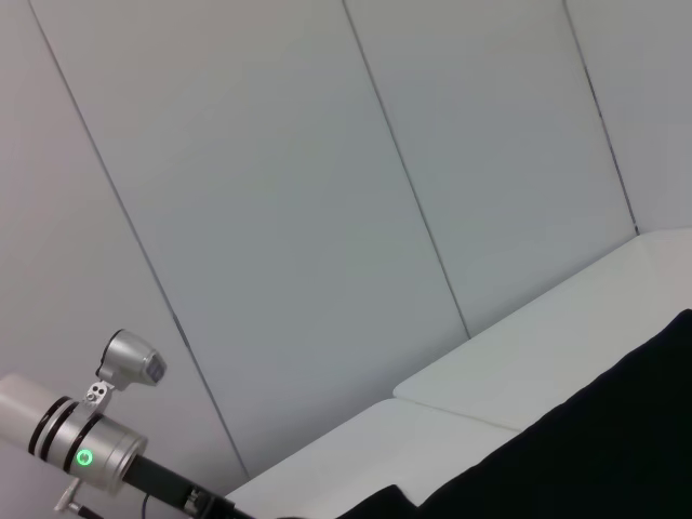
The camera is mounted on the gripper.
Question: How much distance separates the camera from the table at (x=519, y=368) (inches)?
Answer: 33.1 in

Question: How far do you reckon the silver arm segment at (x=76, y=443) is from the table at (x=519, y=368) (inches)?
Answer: 20.8 in

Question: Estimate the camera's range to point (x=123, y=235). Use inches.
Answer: 33.0 in

